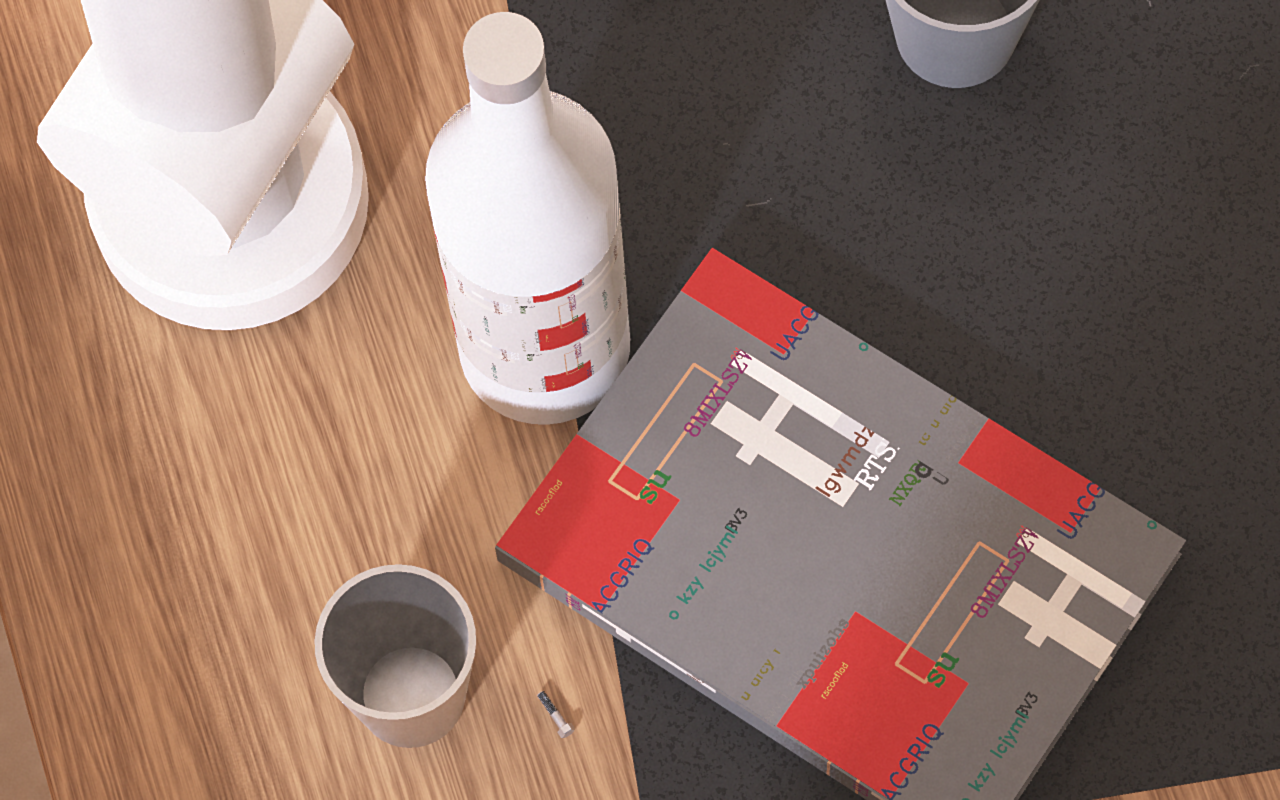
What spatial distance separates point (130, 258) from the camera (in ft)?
5.598

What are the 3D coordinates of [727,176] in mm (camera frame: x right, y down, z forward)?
(39, -100, 1750)

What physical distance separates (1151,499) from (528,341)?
11.27 inches

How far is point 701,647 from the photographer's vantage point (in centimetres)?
165.3

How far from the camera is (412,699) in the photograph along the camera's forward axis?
166.5 cm

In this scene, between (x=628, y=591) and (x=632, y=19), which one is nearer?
(x=628, y=591)

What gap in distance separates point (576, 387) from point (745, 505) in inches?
3.49

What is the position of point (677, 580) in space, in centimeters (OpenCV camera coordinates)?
(1.6, 7.7, 166.3)

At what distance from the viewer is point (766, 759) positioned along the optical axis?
1.655 m

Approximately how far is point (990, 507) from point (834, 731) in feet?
0.395

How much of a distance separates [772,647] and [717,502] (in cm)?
6.9

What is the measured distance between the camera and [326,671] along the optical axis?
159.1cm

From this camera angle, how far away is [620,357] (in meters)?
1.695

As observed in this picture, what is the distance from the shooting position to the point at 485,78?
4.717 feet

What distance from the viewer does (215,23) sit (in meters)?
1.505

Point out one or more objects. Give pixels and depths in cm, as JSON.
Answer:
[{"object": "bottle", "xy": [529, 234], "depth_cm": 152.6}, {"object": "bolt", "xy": [556, 716], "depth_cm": 165.9}]

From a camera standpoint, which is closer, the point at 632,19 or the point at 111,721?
the point at 111,721
